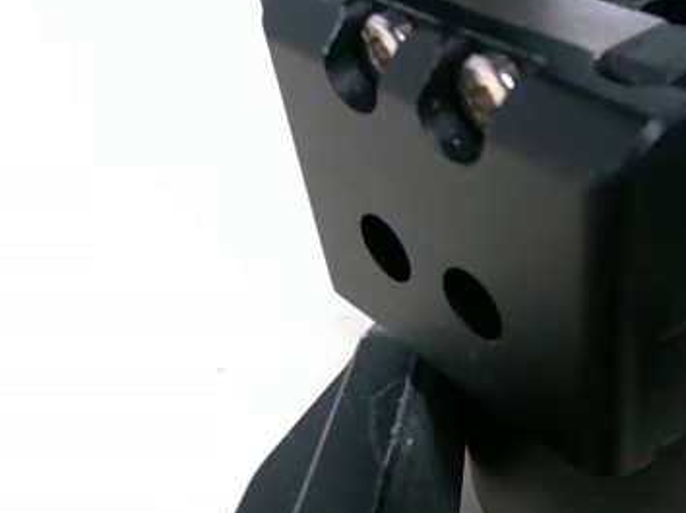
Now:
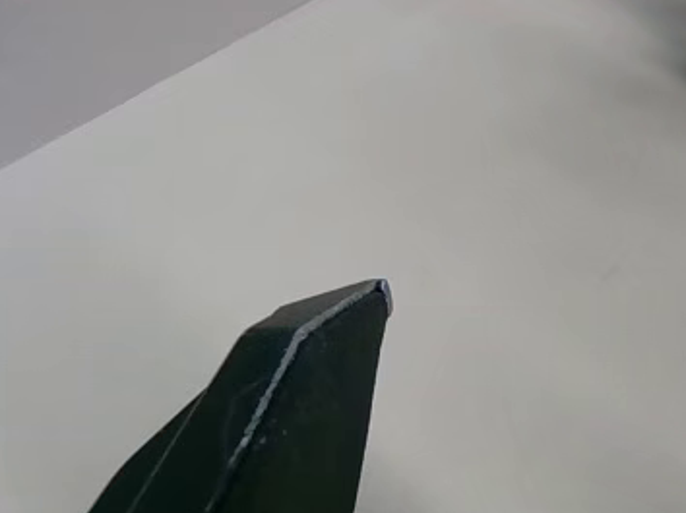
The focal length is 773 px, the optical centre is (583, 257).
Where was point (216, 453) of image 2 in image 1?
on the gripper
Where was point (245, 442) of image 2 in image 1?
on the gripper
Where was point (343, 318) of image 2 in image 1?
on the gripper
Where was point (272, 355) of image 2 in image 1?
on the gripper
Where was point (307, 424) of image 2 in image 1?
on the gripper
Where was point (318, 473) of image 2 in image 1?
on the gripper
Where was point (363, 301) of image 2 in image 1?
on the gripper
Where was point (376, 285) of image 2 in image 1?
on the gripper
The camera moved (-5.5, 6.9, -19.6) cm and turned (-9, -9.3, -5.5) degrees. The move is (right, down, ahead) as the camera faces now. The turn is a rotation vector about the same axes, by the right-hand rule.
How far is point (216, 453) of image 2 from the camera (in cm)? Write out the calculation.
In image 1: it moves with the camera, so can't triangulate
Depth ≈ 6.2 cm
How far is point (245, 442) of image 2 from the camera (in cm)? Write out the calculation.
In image 1: it moves with the camera, so can't triangulate
Depth ≈ 6.3 cm
